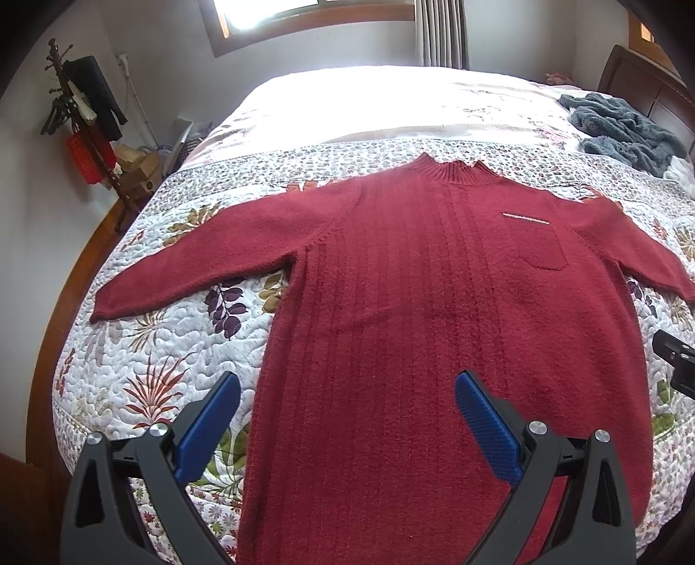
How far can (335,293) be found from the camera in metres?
0.278

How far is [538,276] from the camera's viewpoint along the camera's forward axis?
0.852 ft

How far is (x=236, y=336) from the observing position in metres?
0.258

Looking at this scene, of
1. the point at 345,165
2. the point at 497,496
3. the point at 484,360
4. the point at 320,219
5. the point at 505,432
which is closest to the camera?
the point at 505,432

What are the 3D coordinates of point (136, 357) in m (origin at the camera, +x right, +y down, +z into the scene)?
(-0.271, 0.079, 0.257)

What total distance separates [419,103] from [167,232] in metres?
0.776

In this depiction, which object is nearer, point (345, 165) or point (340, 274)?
point (340, 274)

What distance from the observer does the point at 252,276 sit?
1.018 feet

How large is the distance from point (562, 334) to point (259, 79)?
7.102ft

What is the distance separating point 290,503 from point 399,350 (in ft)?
0.549

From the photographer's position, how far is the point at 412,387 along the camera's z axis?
21.6 centimetres

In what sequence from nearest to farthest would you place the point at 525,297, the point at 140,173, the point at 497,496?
the point at 497,496 < the point at 525,297 < the point at 140,173

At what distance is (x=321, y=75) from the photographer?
2.963 ft

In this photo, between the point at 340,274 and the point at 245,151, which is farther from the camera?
the point at 245,151

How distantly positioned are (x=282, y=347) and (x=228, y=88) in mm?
2160

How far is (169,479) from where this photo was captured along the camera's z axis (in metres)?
0.044

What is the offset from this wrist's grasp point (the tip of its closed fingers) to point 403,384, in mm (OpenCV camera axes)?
(49, 42, 88)

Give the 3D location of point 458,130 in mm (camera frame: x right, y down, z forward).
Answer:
(265, -394, 507)

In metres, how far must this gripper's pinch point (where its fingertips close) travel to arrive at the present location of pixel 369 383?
0.102

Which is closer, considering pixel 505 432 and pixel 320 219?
pixel 505 432

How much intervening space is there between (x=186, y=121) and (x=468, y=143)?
2.242m

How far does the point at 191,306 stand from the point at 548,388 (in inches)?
16.24

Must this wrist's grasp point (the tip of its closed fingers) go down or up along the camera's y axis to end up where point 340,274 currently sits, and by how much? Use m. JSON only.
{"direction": "up", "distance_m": 0.057}

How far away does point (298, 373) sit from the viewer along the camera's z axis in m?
0.230

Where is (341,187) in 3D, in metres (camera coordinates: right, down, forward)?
(-0.010, -0.173, 0.400)

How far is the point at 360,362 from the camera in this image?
0.234 m

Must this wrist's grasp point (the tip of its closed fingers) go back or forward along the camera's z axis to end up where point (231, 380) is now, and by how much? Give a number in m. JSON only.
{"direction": "back", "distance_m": 0.025}
